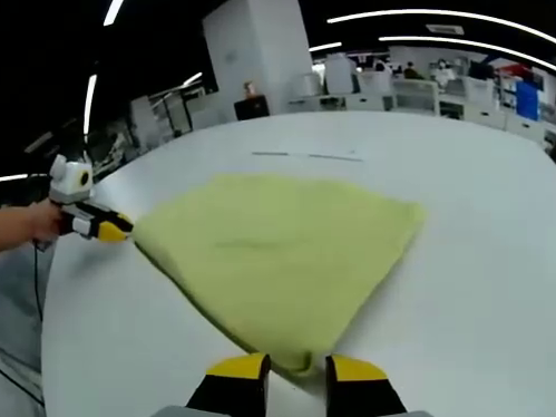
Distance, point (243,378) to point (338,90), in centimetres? Approximately 245.1 cm.
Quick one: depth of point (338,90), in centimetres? Approximately 209.5 cm.
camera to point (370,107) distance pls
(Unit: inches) Approximately 77.6 in.
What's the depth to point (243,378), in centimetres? Approximately 7.1 cm.
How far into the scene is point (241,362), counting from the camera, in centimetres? Approximately 8.3 cm.
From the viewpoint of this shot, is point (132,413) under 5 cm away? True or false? False.
